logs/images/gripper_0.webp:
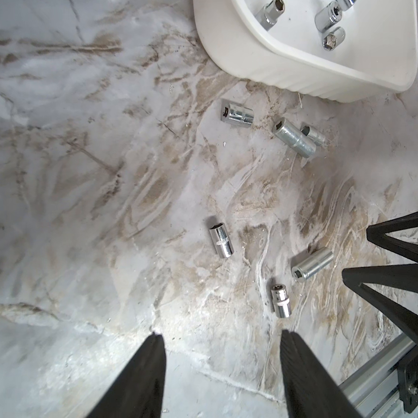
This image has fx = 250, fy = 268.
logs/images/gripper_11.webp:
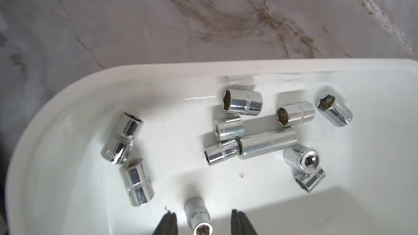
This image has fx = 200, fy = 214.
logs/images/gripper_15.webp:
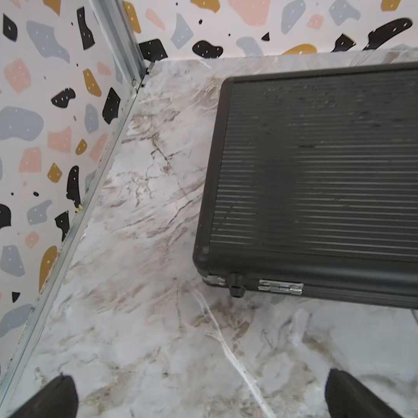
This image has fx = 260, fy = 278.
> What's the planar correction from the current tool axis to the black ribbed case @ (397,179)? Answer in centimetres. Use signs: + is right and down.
[+15, -4]
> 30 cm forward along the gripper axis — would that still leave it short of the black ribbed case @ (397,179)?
No.
